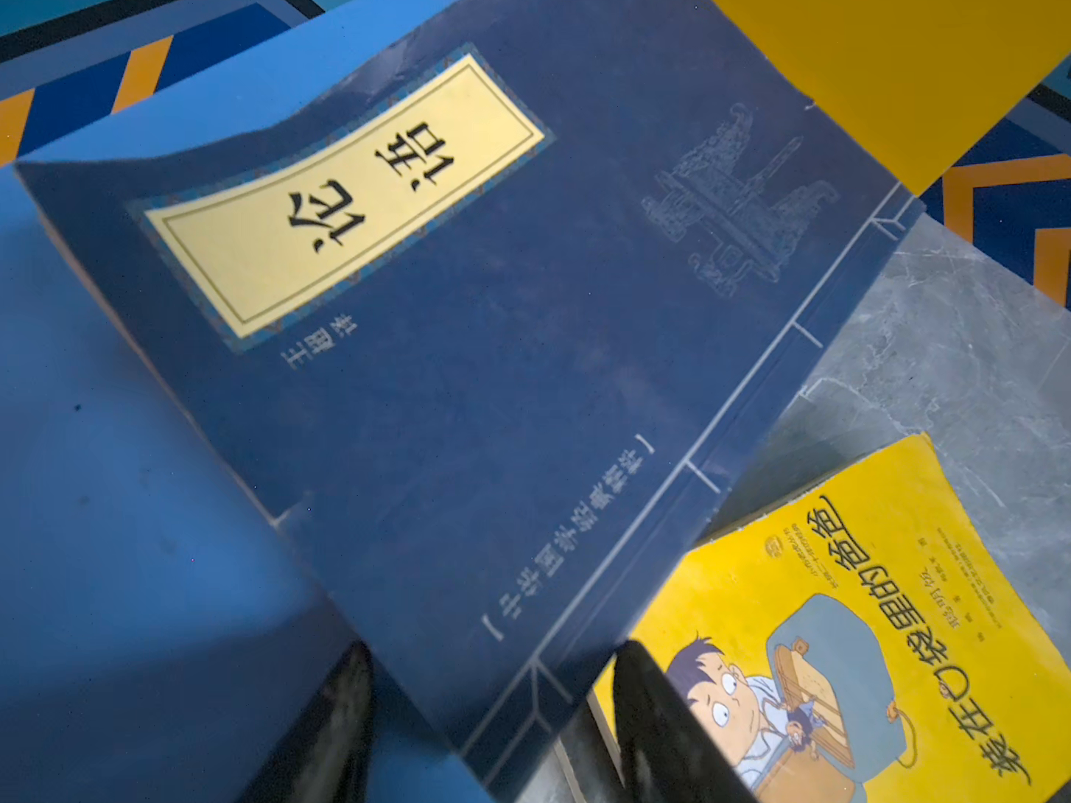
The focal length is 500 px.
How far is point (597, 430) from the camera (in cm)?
10.5
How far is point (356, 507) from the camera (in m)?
0.09
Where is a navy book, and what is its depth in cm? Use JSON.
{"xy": [482, 301], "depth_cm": 11.2}
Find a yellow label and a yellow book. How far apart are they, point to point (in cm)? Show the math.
Yellow label: at (275, 237), depth ≈ 10.6 cm
Yellow book: at (845, 639), depth ≈ 22.3 cm
Gap across the image ≈ 24.7 cm
Depth gap = 22.3 − 10.6 = 11.7 cm
Straight-line distance = √(gap across the image² + depth gap²) = √(24.7² + 11.7²) = 27.3 cm
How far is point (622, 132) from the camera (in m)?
0.14
